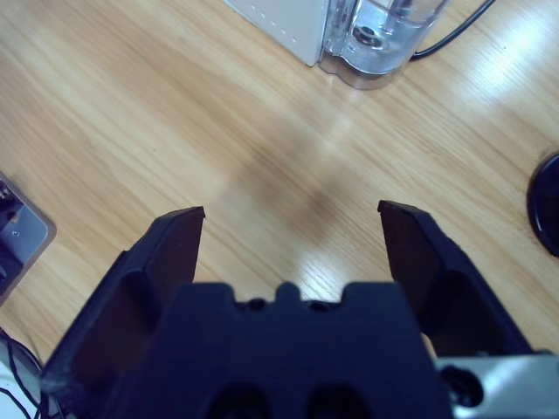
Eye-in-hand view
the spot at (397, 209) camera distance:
4.2 inches
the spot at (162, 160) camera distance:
9.5 inches
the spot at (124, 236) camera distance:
9.3 inches
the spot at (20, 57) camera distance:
9.8 inches
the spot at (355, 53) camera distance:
8.2 inches
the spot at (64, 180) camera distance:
9.5 inches
